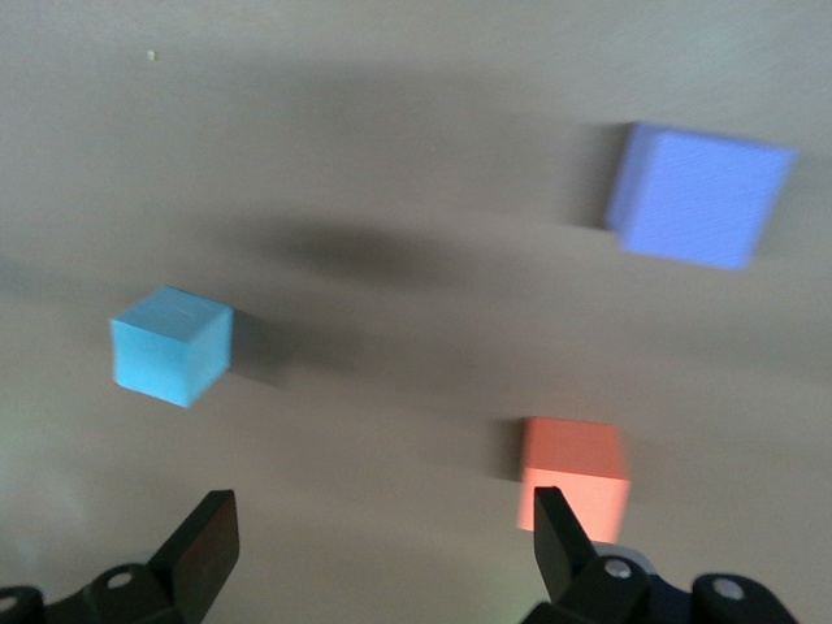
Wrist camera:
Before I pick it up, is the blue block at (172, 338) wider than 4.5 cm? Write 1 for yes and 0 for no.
1
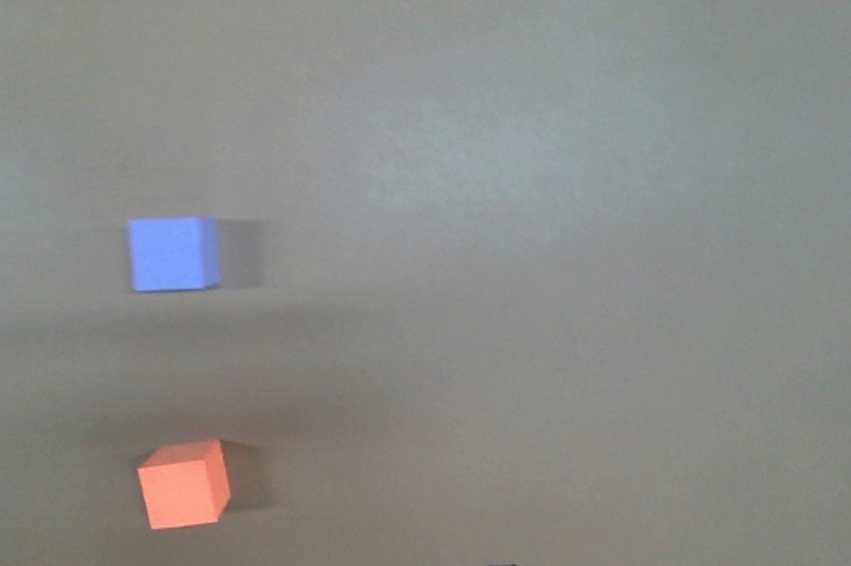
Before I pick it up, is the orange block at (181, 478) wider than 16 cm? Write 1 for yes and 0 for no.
0
